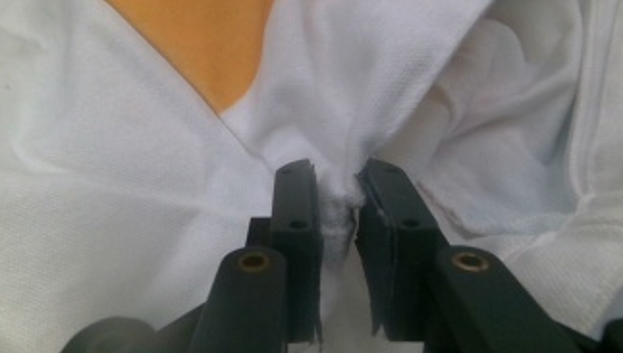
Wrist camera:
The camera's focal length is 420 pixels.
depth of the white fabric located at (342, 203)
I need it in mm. 98 millimeters from the camera.
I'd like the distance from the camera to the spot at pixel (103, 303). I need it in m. 0.094 meters, roughly.
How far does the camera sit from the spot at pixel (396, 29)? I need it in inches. 3.9 inches, roughly.
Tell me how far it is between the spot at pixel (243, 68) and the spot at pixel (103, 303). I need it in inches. Roughly 3.0 inches in a straight line.
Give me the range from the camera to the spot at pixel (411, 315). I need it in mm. Roughly 77 millimeters from the viewpoint.
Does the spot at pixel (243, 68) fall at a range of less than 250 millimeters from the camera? yep
